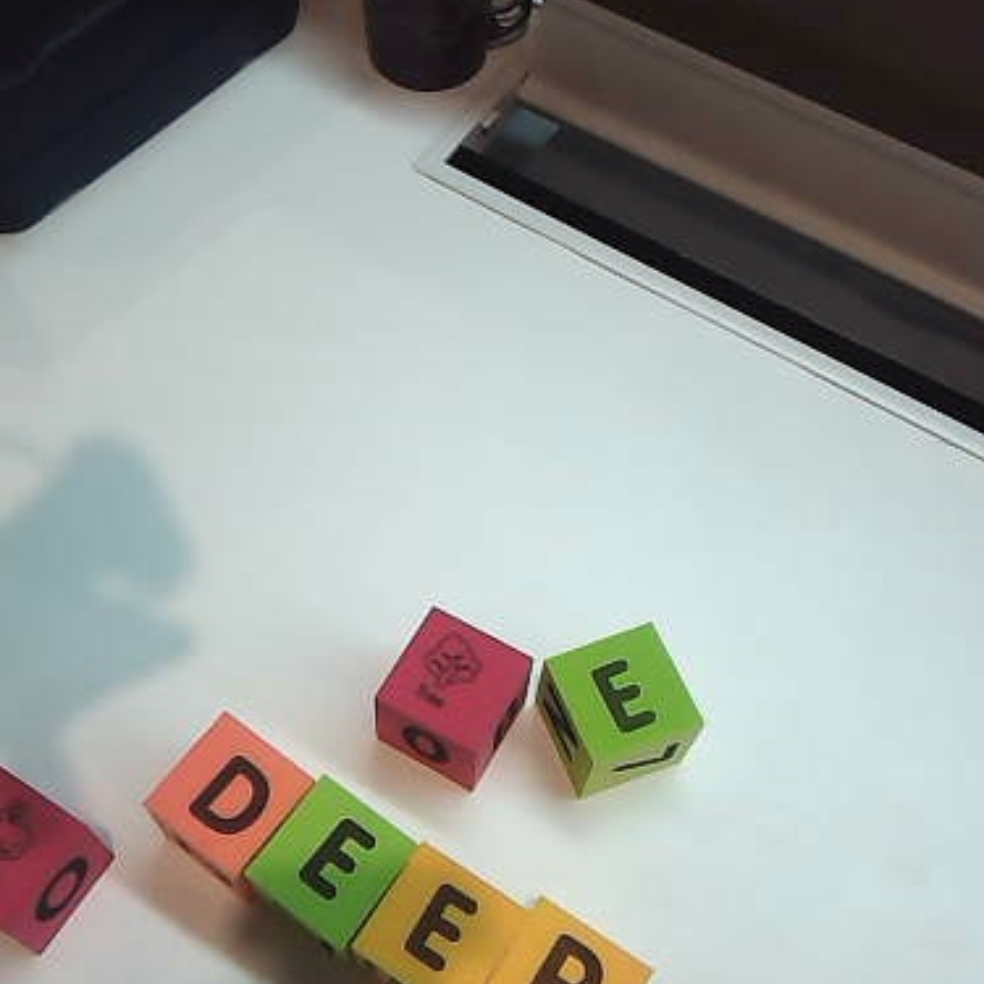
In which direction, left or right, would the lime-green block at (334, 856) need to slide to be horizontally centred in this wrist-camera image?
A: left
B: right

B

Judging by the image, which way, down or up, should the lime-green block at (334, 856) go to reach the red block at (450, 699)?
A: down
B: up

B

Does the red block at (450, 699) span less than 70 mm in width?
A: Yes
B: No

A

